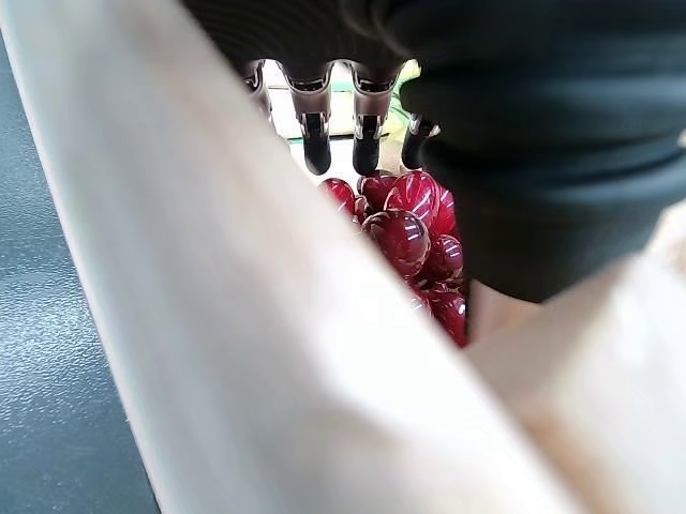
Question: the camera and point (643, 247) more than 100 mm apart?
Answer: no

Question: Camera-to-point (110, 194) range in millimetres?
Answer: around 81 mm

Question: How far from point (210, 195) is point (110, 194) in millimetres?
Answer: around 27 mm

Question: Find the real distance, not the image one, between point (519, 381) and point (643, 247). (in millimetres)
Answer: around 40 mm

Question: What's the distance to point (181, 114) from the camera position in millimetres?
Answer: around 77 mm

